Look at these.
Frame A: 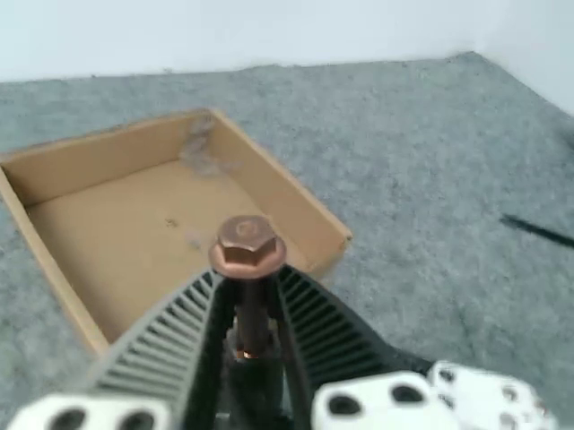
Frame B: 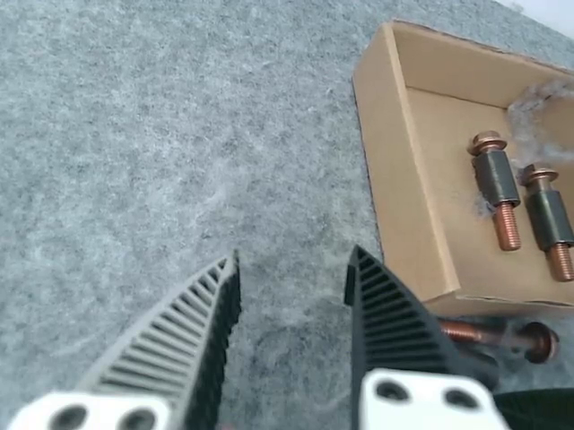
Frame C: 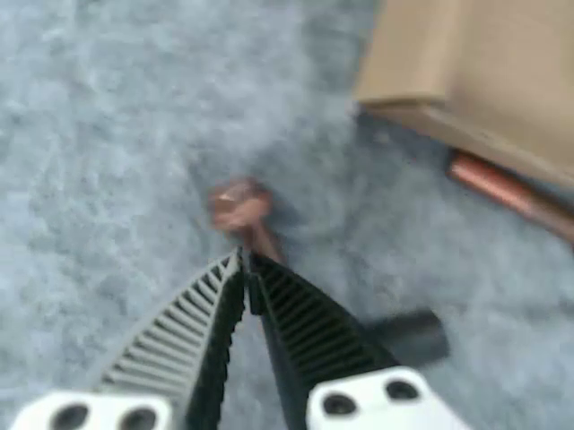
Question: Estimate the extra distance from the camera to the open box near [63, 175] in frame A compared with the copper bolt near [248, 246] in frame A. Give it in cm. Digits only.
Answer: 16.2

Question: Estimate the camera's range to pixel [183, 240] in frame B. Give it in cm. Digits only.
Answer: 18.1

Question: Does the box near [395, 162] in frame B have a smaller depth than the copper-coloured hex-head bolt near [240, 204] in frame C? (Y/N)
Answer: N

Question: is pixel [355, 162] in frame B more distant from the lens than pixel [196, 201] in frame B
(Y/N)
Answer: Y

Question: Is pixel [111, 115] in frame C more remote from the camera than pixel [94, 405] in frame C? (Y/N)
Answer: Y

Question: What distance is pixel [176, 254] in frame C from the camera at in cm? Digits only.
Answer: 12.3

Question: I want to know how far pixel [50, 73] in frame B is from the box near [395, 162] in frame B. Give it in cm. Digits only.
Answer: 17.9

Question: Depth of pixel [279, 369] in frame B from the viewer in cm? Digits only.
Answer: 16.6

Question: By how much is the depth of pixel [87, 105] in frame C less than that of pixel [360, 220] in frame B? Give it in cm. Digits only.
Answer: 10.0

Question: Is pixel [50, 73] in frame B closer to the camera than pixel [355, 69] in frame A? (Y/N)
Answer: Y

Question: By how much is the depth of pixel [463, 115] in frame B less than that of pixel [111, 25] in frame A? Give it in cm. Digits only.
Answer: 8.6

